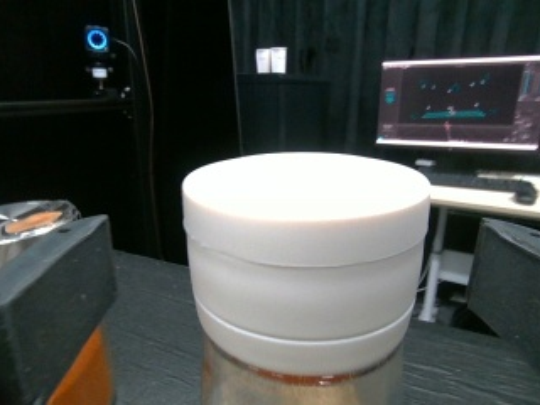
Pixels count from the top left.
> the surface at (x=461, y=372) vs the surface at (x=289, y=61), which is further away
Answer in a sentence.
The surface at (x=289, y=61) is further.
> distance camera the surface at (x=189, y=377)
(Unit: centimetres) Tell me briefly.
20.0 centimeters.
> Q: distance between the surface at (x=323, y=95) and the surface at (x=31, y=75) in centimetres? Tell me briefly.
Around 142.9 centimeters.
